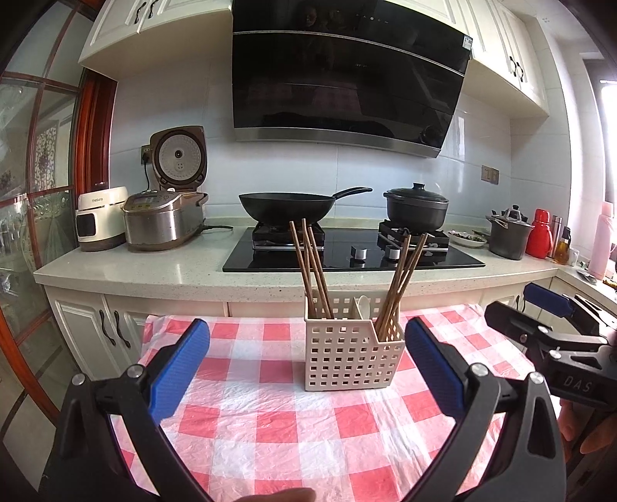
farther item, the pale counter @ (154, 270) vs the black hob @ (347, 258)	black hob
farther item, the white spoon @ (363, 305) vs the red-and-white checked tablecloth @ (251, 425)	white spoon
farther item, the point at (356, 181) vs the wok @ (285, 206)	point at (356, 181)
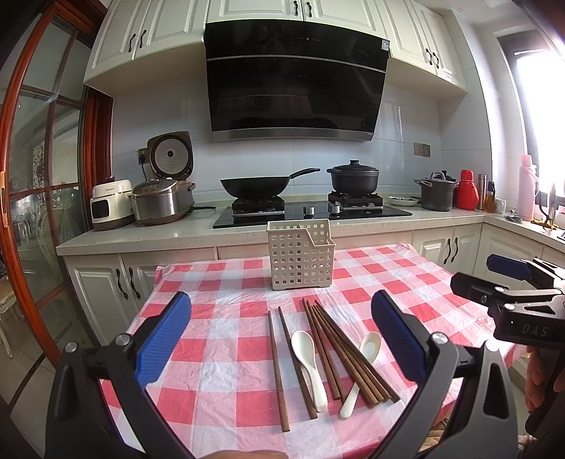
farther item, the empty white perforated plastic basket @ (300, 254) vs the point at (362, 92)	point at (362, 92)
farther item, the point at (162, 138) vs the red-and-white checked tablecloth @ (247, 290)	point at (162, 138)
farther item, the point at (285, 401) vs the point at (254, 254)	point at (254, 254)
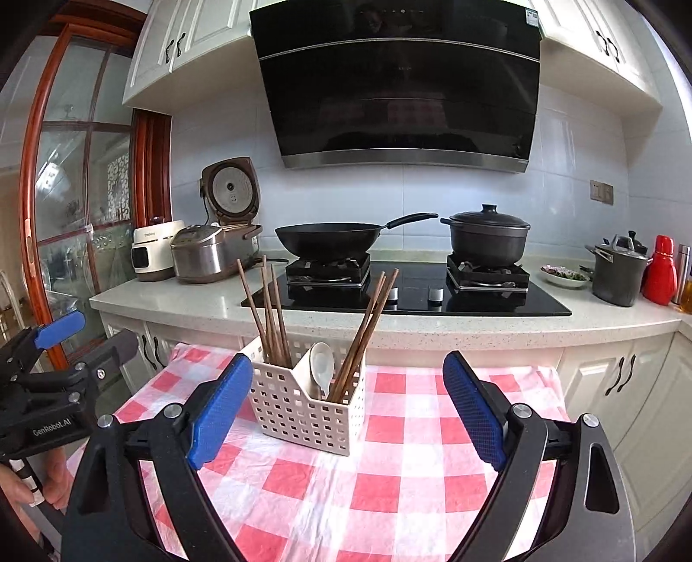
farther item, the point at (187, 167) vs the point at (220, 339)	point at (187, 167)
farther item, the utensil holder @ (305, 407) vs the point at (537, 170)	point at (537, 170)
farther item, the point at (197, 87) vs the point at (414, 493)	point at (197, 87)
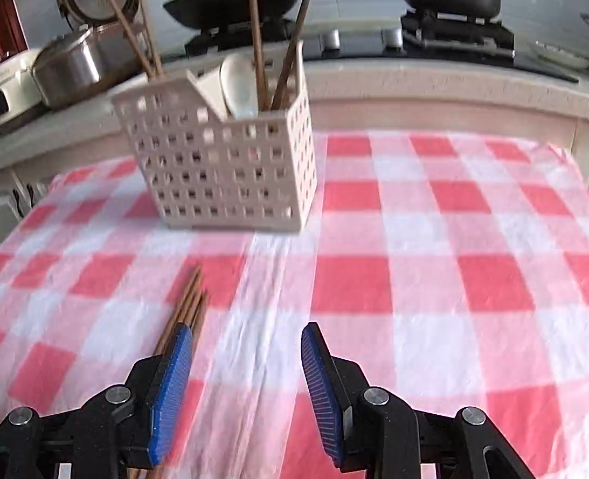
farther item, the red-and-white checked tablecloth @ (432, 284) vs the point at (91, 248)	point at (91, 248)
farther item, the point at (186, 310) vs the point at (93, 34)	point at (93, 34)
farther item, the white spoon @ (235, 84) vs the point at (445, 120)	point at (445, 120)
